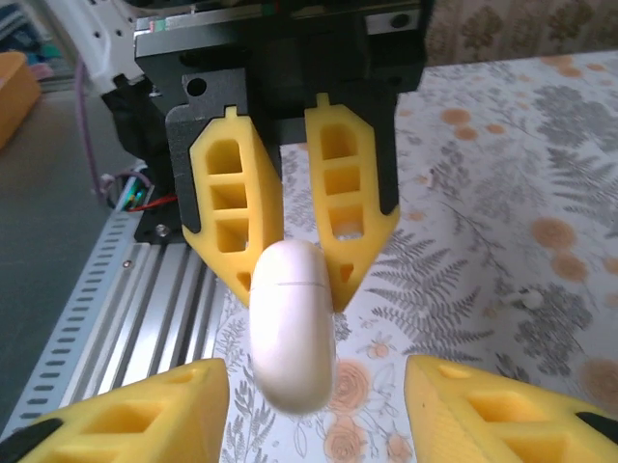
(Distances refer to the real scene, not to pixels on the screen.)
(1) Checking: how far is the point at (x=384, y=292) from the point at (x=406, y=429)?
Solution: 11.5 cm
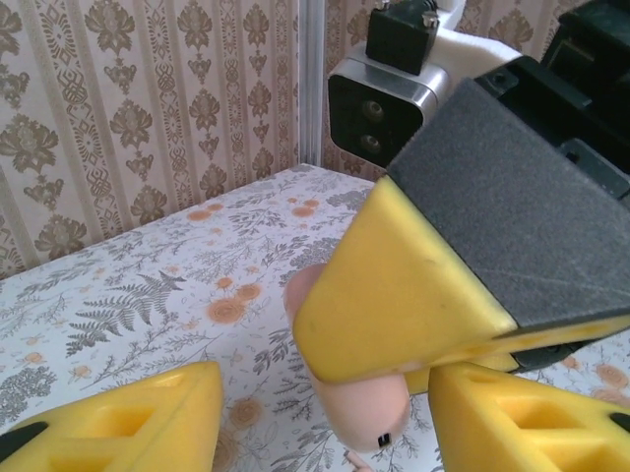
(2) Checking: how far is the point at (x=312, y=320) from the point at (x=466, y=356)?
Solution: 3.0 cm
